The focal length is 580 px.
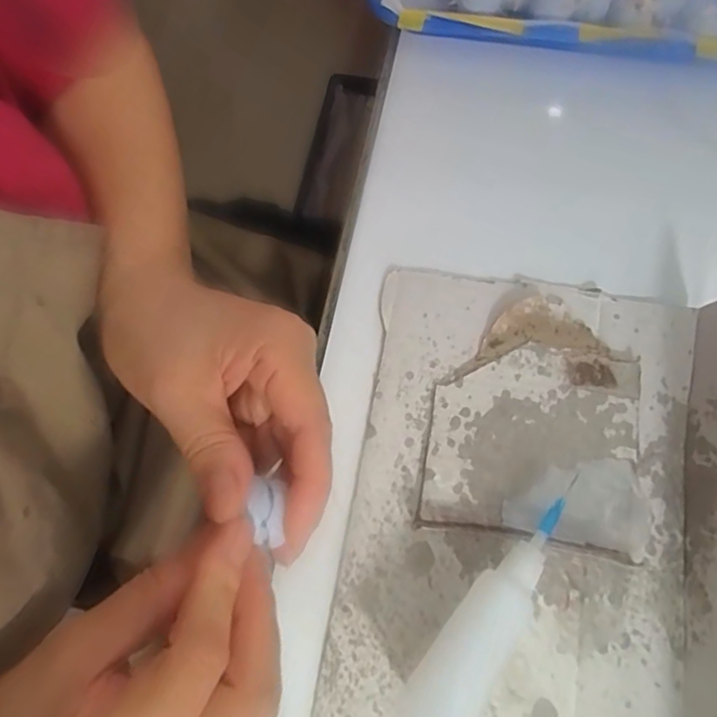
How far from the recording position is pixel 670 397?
11.40 inches

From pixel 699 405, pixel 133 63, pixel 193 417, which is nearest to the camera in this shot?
pixel 193 417

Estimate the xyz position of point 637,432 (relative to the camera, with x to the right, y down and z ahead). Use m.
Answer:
(0.138, 0.035, 0.285)

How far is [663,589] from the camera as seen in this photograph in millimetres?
270

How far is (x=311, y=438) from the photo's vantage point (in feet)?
0.740

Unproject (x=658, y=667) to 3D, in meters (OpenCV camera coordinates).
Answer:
(0.130, 0.132, 0.263)

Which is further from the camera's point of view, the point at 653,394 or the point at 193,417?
the point at 653,394

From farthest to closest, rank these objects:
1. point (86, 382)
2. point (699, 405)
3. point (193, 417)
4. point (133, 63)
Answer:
point (133, 63)
point (699, 405)
point (86, 382)
point (193, 417)

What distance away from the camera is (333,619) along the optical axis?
0.281 meters

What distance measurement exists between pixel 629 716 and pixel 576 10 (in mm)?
367

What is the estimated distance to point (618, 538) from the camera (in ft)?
0.895

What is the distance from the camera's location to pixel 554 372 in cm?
29.5

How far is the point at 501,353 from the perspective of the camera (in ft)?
0.980

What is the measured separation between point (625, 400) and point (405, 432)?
11.1 centimetres

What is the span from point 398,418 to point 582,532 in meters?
0.100

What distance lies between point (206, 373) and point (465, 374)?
13.4 cm

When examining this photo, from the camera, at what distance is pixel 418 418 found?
29.8cm

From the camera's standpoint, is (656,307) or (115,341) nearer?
(115,341)

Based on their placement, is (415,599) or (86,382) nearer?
(86,382)

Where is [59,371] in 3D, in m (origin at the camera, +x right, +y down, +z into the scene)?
(-0.114, 0.003, 0.236)

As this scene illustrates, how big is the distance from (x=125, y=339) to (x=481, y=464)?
0.557ft

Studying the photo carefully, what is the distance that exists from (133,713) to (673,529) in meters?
0.230

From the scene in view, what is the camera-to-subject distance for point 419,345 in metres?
0.306
